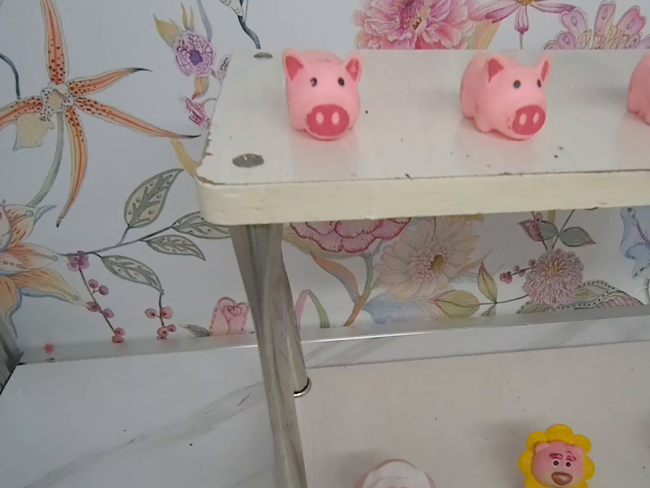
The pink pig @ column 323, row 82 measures 2.9 cm across.
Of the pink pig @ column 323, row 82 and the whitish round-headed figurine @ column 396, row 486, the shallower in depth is the pink pig.
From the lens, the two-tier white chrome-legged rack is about 47.0 cm away.
